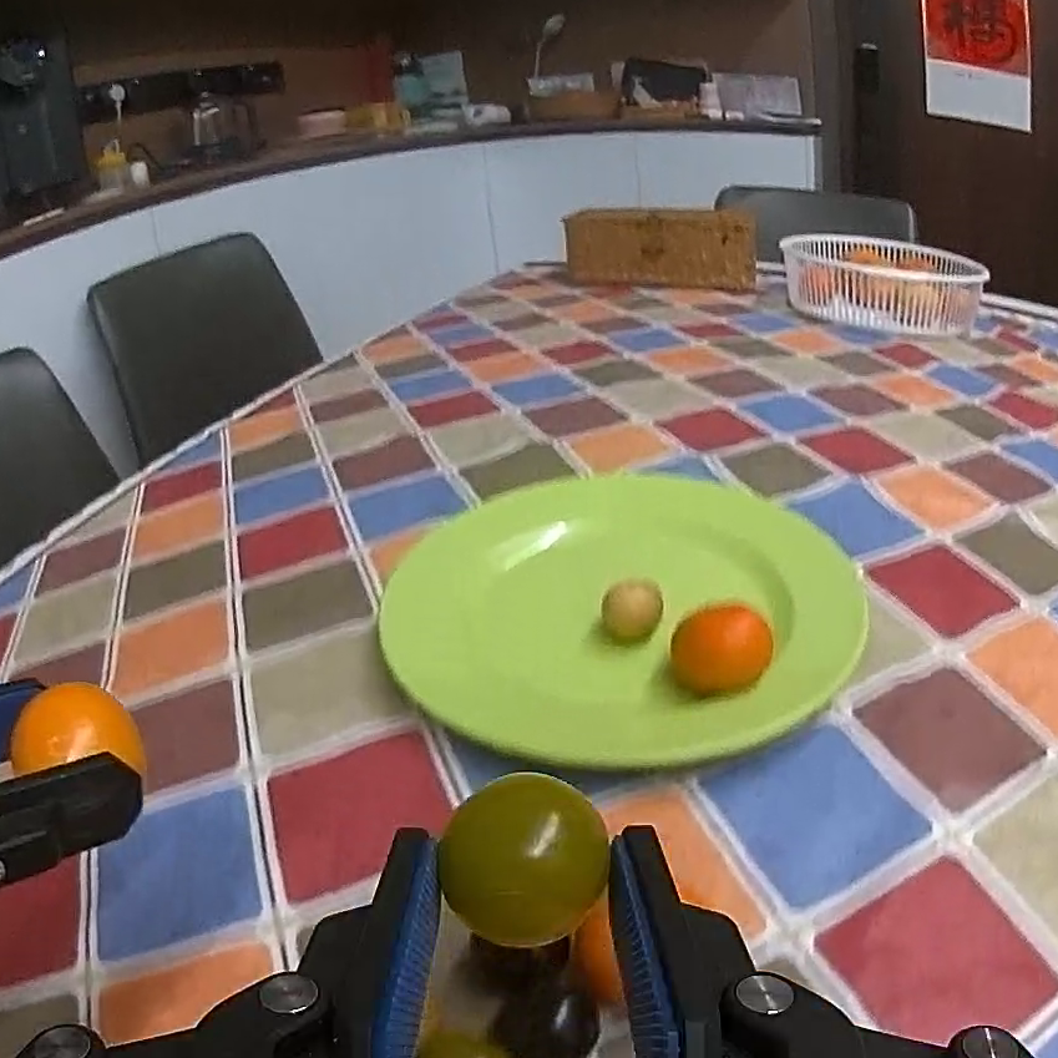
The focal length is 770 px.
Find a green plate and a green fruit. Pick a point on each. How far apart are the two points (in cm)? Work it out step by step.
Green plate: at (495, 641), depth ≈ 34.6 cm
Green fruit: at (522, 860), depth ≈ 11.5 cm
Gap across the image ≈ 3.6 cm
Depth gap = 34.6 − 11.5 = 23.1 cm
Total distance = √(gap across the image² + depth gap²) = √(3.6² + 23.1²) = 23.4 cm
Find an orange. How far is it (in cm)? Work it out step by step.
Pixel: (723, 646)
Opposite edges: (669, 654), (773, 641)
Size in pixels = √((773 − 669)² + (654 − 641)²) = 105 px
Actual size ≈ 4.1 cm
Depth = focal length × actual size / size in pixels = 770 × 4.1 / 105 = 30.1 cm
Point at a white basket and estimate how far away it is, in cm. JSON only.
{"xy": [840, 281], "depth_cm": 74.4}
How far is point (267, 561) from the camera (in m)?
0.437
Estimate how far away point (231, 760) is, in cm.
30.6
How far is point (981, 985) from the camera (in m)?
0.193
